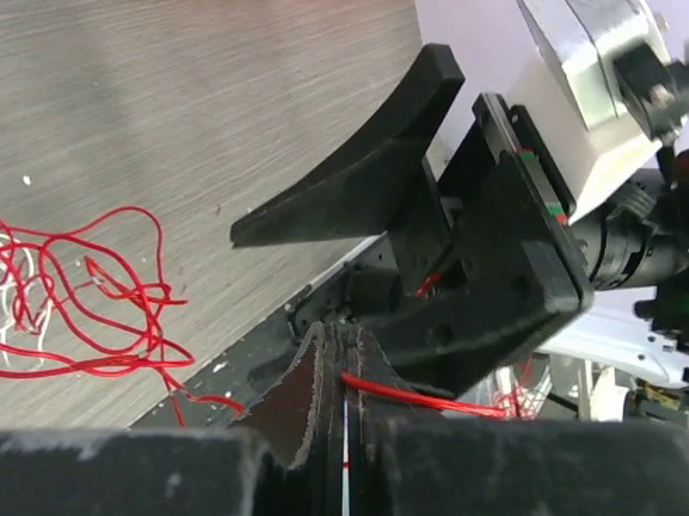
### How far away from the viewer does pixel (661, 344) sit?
0.435 meters

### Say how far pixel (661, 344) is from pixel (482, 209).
0.321 meters

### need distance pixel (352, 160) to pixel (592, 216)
0.098 meters

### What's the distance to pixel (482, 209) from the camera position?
0.204 meters

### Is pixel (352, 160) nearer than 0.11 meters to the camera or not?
no

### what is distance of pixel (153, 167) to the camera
0.416 meters

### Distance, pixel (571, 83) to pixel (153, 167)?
0.335 meters

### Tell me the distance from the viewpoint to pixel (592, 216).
0.212 meters

